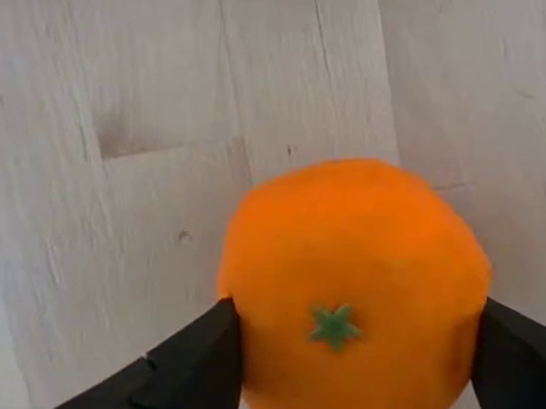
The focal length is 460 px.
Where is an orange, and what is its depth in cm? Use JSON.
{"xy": [353, 296], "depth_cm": 9.2}
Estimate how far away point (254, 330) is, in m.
0.096
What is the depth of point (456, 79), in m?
0.121
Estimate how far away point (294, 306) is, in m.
0.094
